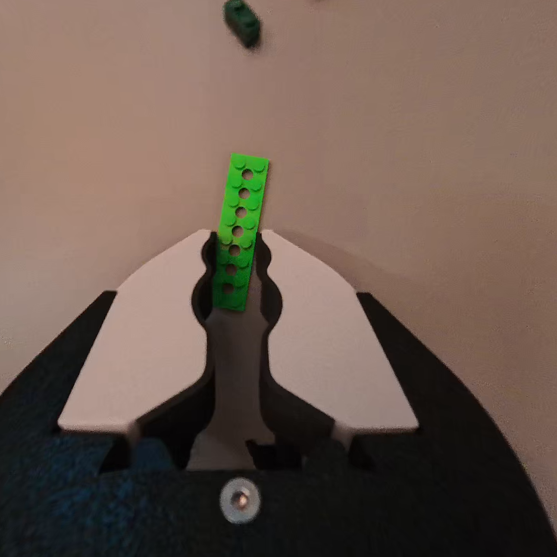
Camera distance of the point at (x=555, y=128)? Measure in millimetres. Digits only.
161

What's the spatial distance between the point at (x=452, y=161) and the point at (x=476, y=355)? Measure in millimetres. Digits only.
83

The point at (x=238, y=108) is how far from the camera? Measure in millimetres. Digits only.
144

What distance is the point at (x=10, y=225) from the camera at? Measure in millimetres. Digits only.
132

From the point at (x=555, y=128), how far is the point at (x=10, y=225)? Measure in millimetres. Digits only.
236

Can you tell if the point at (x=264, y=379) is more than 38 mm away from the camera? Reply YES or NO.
YES

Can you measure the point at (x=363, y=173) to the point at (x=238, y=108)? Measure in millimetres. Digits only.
60

